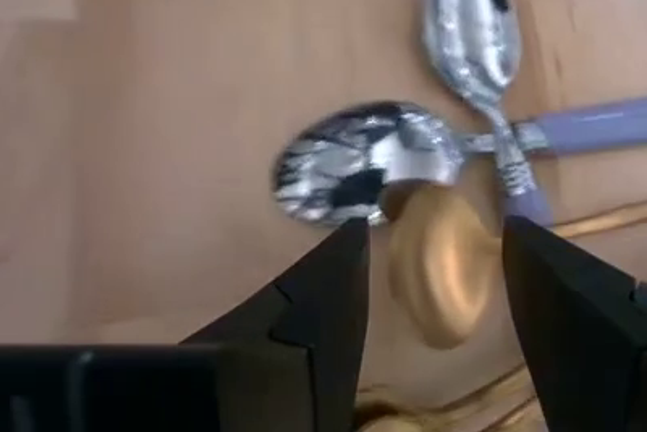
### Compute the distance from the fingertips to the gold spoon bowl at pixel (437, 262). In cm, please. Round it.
2

